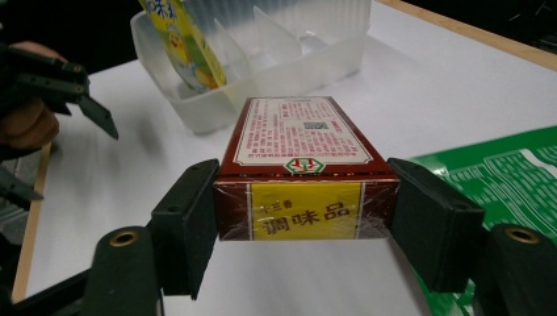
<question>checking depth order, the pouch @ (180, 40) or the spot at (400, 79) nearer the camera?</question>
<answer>The pouch @ (180, 40).</answer>
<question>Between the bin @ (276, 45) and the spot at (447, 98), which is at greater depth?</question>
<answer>The bin @ (276, 45).</answer>
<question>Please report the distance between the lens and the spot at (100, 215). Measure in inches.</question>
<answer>Around 9.9 in.</answer>
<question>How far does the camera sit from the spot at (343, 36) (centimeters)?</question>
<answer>Around 35.5 cm.</answer>
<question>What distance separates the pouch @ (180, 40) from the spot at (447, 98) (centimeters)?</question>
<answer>Around 25.9 cm.</answer>
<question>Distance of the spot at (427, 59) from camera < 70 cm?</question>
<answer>Yes.</answer>
